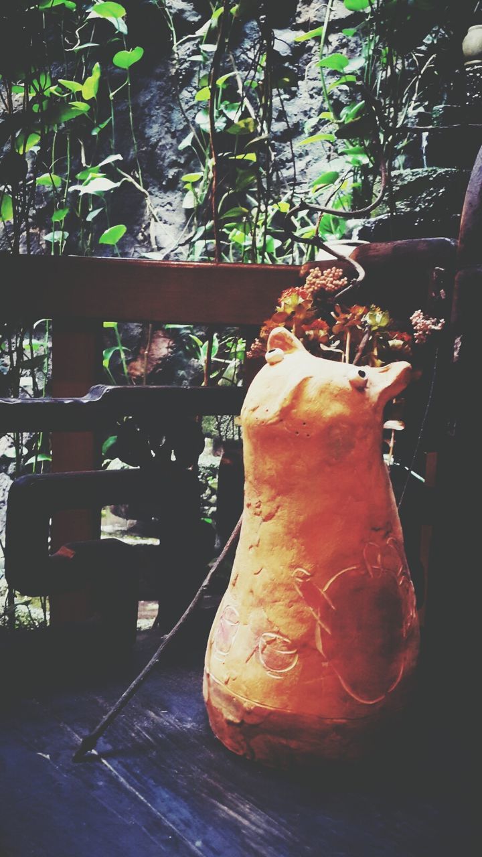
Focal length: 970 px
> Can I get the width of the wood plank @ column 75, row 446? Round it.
5 centimeters
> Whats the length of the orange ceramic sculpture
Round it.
32 centimeters
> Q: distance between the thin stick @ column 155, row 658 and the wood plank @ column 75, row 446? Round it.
31 centimeters
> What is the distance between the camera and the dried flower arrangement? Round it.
85 centimeters
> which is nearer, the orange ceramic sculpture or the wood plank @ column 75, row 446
the orange ceramic sculpture
